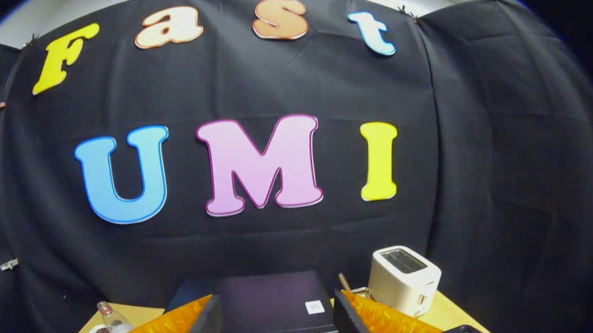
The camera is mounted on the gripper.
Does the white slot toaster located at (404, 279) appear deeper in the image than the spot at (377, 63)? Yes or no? no
